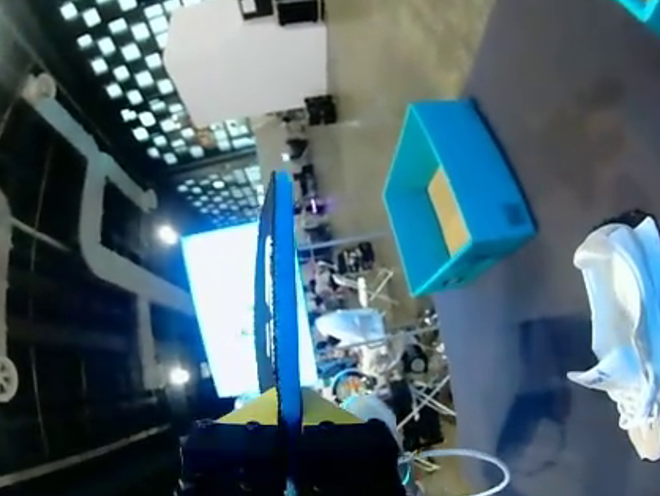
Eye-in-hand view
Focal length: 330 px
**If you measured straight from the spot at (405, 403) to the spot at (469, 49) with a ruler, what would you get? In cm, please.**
272.6 cm

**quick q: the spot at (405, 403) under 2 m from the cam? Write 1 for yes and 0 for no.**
0

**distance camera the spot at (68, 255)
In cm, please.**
456.8 cm

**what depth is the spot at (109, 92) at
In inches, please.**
211.7 in

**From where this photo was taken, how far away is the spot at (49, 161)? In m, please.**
4.406 m

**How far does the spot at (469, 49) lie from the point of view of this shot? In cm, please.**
154.8 cm

